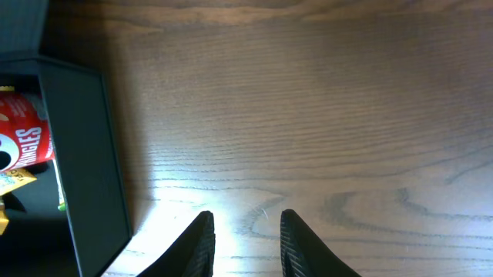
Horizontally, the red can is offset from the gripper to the left.
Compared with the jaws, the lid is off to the left.
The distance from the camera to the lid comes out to 18.1cm.
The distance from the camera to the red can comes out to 20.0cm.
